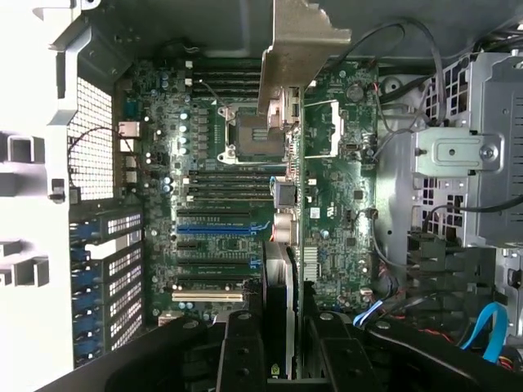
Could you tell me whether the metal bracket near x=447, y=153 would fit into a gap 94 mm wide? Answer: yes
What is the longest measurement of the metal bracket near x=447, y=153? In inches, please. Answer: 3.6 in
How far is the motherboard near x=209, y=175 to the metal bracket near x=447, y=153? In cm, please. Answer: 25.8 cm
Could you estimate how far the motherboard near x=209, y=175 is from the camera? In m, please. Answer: 0.390 m
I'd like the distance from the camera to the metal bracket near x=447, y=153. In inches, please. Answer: 12.4 in
